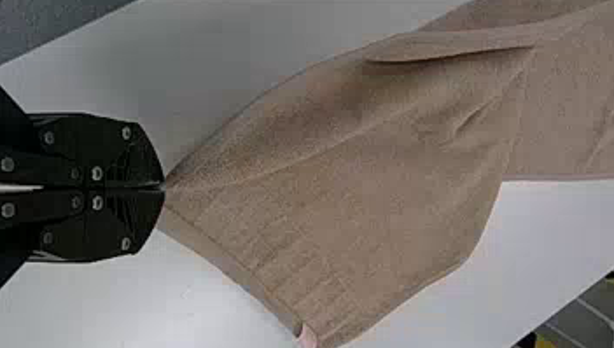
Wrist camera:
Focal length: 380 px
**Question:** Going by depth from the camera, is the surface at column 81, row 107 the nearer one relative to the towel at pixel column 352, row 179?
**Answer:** Yes

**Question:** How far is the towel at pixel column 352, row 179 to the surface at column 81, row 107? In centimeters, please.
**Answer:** I get 21.8cm.

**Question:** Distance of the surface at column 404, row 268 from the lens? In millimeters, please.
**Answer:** Its depth is about 408mm.

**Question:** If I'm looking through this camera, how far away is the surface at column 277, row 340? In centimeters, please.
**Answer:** The camera is 37.1cm from the surface at column 277, row 340.

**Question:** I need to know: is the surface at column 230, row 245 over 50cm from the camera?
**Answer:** No

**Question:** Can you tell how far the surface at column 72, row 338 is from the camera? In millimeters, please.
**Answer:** Roughly 283mm from the viewpoint.

